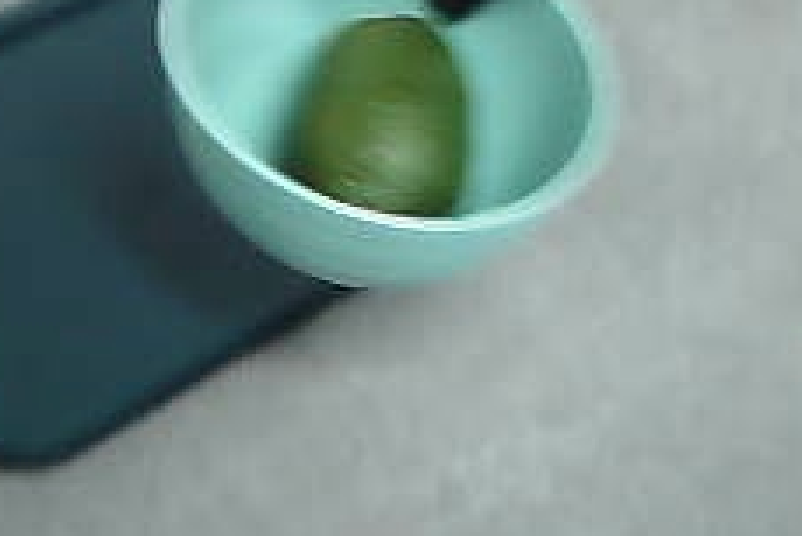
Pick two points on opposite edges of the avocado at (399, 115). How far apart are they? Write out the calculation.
Real size ~ 5.3 cm
Edge pixels: (299, 115), (467, 115)
Size in pixels = 467 - 299 = 168 px
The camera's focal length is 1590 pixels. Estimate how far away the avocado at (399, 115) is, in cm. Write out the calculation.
Depth = focal length * real size / size in pixels = 1590 * 5.3 / 168 = 50.2 cm
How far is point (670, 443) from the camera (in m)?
0.497
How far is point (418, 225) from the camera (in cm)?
45.4
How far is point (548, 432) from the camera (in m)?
0.493
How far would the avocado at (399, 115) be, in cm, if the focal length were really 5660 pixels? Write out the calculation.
Depth = focal length * real size / size in pixels = 5660 * 5.3 / 168 = 178.6 cm
